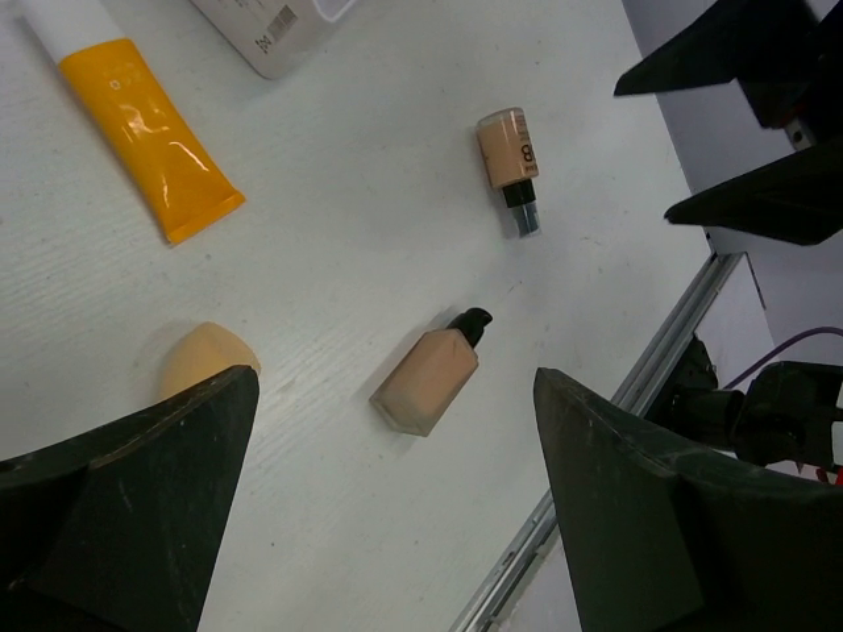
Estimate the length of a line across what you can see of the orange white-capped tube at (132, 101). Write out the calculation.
Real size ≈ 3.4 cm
Edge pixels: (98, 123), (159, 84)
Size in the image = √((159 − 98)² + (123 − 84)²) = 72 px
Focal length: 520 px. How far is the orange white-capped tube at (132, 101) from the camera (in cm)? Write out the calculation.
Depth = focal length × real size / size in the image = 520 × 3.4 / 72 = 24.6 cm
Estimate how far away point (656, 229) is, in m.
0.566
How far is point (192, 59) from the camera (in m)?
0.274
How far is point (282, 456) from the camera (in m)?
0.288
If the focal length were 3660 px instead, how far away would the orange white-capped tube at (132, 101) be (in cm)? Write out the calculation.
Depth = focal length × real size / size in the image = 3660 × 3.4 / 72 = 172.8 cm
